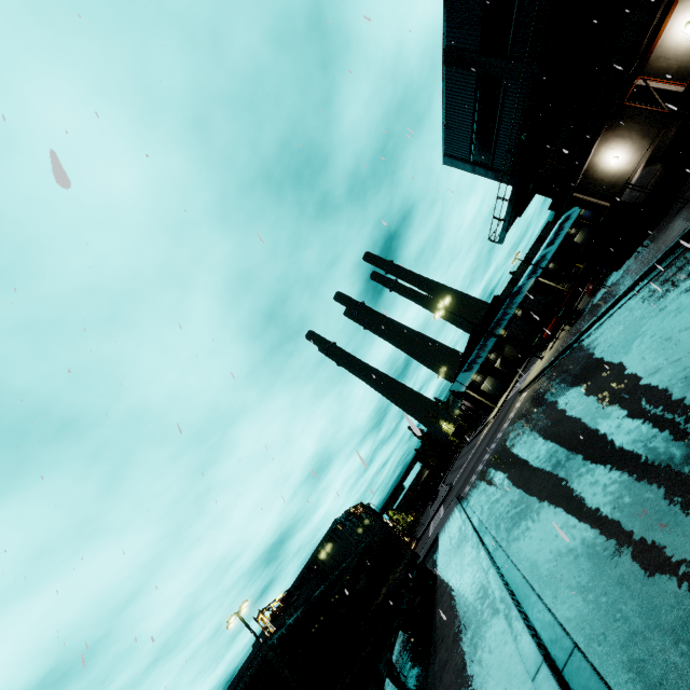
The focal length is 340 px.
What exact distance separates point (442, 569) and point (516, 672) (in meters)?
12.1

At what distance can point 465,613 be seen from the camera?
8.95m

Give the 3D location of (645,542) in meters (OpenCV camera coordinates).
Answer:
(4.00, 2.64, 4.60)

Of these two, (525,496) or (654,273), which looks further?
(654,273)

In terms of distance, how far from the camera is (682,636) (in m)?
3.33

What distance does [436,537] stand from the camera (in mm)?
26953

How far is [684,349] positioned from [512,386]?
45183mm

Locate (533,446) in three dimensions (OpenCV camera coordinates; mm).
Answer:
(7890, 4273, 14469)

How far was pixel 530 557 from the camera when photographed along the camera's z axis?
7879 millimetres

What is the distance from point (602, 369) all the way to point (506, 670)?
9596mm

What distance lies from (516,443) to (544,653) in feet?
50.4

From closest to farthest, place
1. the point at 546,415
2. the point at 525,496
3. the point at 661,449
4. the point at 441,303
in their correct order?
1. the point at 661,449
2. the point at 525,496
3. the point at 546,415
4. the point at 441,303

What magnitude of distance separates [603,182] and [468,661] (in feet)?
90.5

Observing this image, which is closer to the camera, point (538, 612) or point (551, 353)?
point (538, 612)

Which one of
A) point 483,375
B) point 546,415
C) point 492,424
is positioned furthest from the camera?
point 483,375

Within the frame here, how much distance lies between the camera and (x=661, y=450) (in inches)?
217

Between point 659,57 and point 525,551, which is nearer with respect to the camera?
point 525,551

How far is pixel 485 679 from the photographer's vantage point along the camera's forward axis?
19.2 ft

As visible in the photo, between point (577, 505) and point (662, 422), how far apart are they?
2451 mm

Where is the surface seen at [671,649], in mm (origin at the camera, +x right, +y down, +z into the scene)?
(3183, 2973, 3367)

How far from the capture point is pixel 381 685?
353 inches

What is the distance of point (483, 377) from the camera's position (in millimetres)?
63000

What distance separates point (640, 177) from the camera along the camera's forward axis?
56.3 feet
